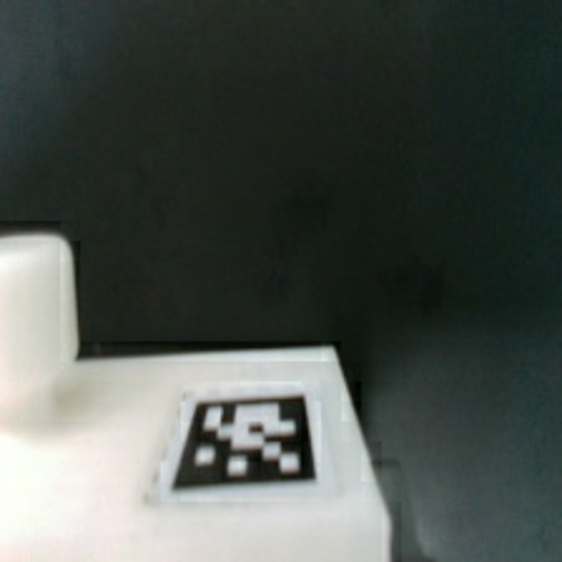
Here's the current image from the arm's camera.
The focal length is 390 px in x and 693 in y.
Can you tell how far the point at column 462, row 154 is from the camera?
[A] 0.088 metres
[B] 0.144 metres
[A]
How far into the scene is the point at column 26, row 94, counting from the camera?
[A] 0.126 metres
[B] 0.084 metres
[B]
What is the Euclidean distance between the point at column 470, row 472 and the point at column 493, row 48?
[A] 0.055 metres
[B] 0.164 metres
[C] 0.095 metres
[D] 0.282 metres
[A]
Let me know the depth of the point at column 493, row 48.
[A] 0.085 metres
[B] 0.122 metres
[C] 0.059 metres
[A]
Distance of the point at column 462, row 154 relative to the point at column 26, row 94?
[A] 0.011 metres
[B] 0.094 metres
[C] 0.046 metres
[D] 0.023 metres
[B]
